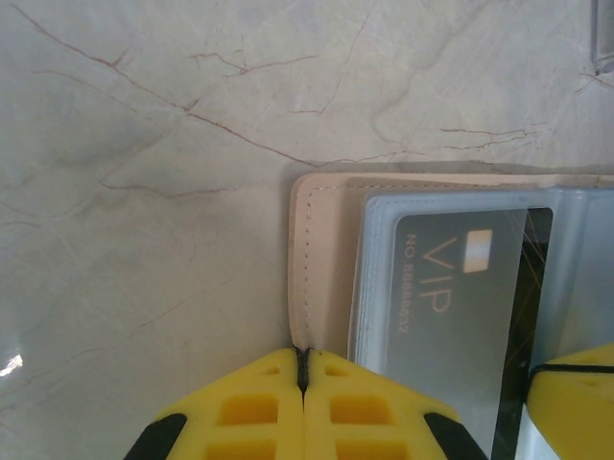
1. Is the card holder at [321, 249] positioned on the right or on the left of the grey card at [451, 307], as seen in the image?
Left.
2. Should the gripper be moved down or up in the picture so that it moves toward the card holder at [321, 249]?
Up.
